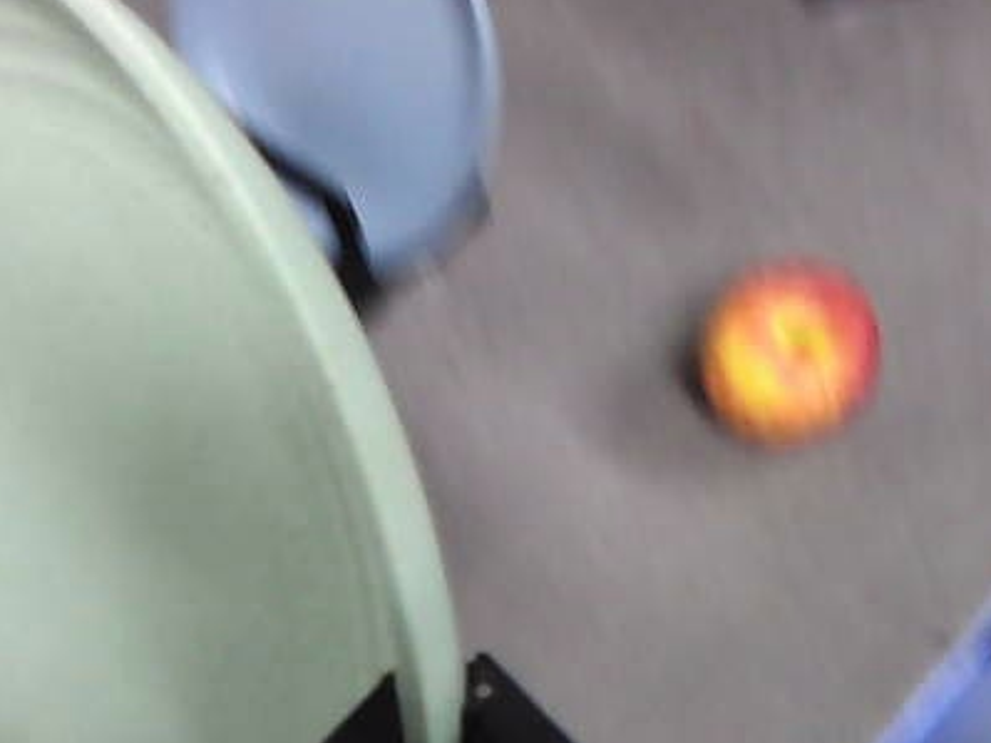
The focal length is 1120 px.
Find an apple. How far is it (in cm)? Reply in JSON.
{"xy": [788, 354], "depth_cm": 46.5}
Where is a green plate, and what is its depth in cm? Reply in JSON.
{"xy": [38, 495], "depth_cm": 18.5}
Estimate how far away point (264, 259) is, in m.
0.109
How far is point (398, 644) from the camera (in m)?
0.113
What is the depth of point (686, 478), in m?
0.516
